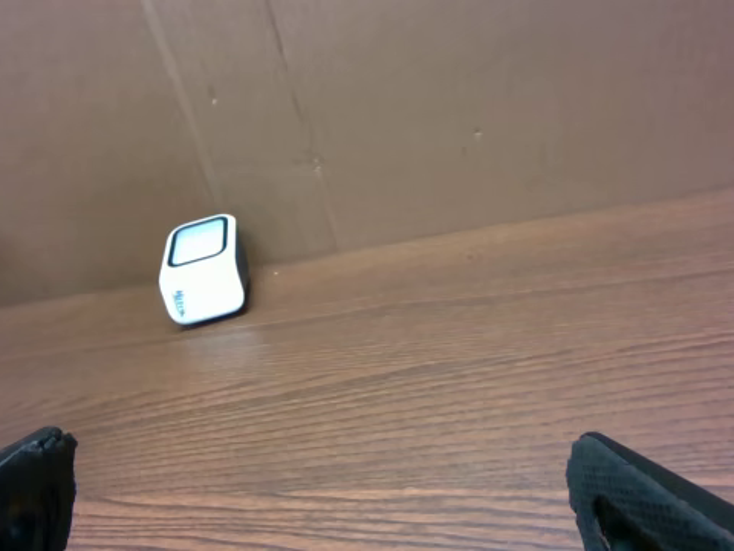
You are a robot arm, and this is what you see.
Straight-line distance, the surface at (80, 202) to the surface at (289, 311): 380 mm.
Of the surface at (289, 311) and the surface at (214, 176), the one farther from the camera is the surface at (214, 176).
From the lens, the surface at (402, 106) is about 555 mm away.
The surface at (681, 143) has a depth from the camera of 536 mm.
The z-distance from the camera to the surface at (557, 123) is 543 mm.
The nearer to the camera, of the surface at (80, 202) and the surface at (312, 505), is the surface at (312, 505).
